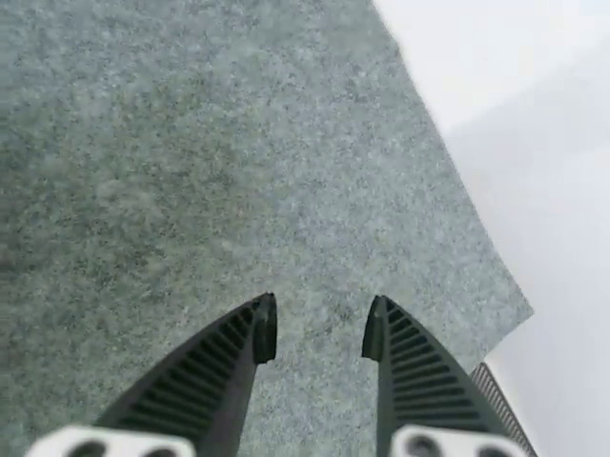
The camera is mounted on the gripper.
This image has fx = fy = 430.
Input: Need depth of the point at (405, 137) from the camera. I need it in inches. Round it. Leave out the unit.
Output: 16
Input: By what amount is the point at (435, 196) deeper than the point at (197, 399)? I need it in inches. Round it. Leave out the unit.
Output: 12
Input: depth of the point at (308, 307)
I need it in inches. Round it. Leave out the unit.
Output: 12
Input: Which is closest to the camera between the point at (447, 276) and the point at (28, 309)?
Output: point at (28, 309)
